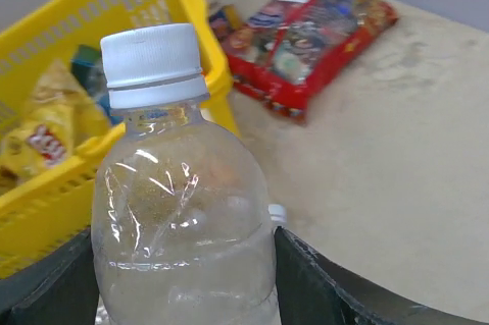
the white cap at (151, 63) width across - 1.1 in
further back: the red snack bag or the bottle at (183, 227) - The red snack bag
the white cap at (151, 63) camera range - 4.5 in
